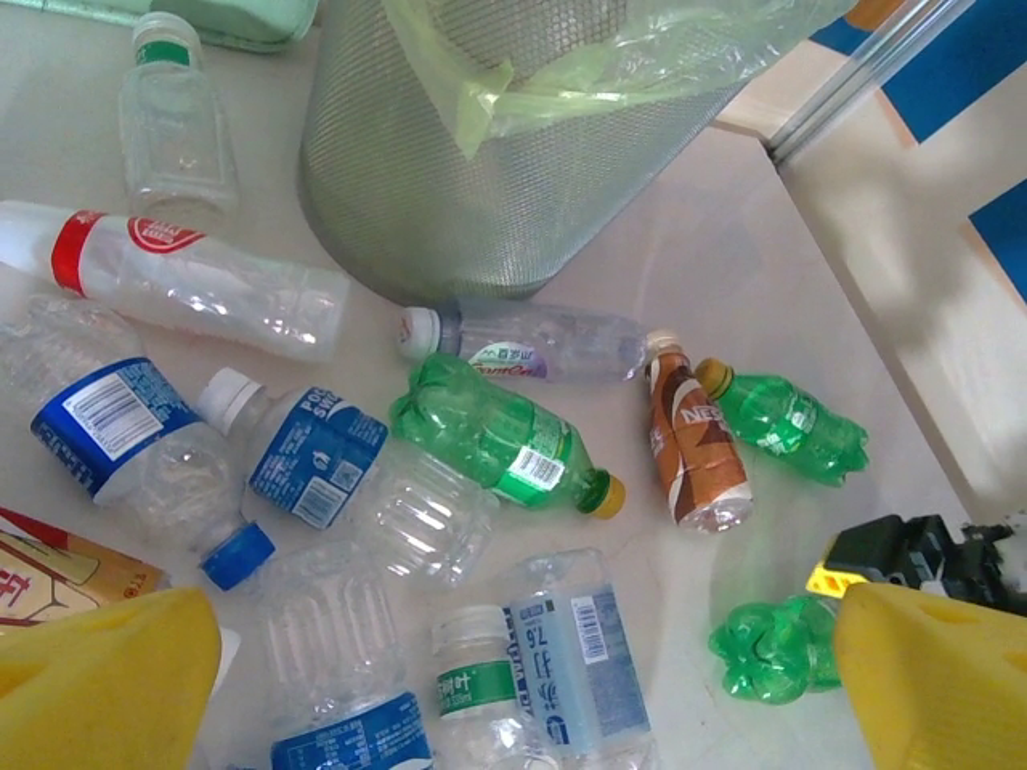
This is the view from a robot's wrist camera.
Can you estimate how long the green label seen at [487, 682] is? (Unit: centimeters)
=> Around 3.7 cm long.
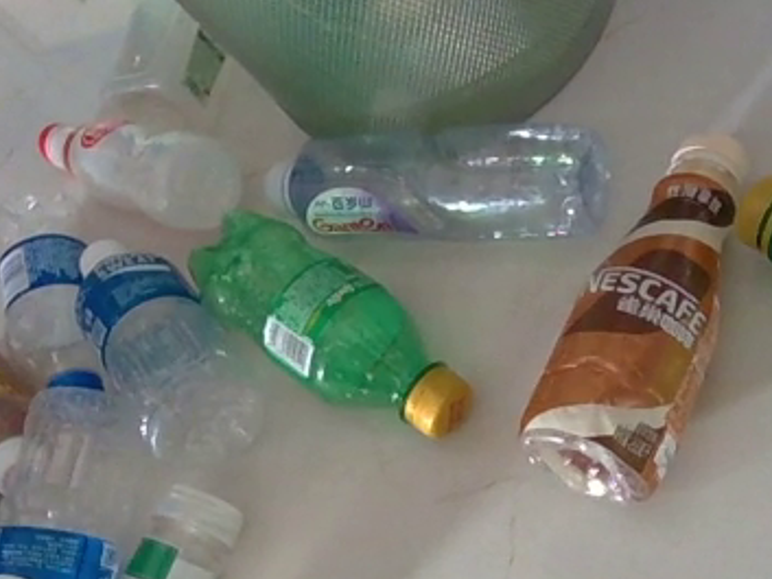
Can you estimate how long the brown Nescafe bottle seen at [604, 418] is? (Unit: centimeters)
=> Around 16.6 cm long.
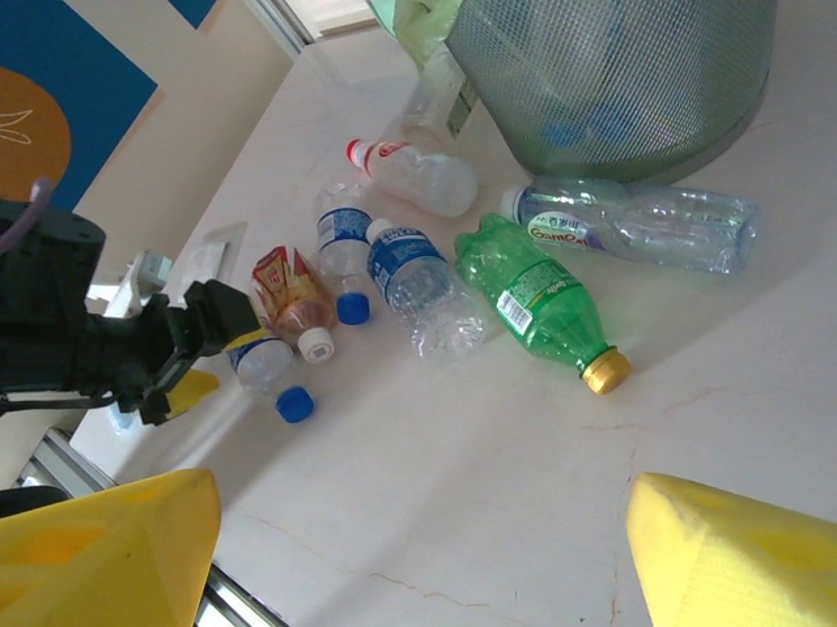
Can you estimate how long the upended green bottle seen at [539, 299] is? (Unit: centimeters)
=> Around 15.8 cm long.
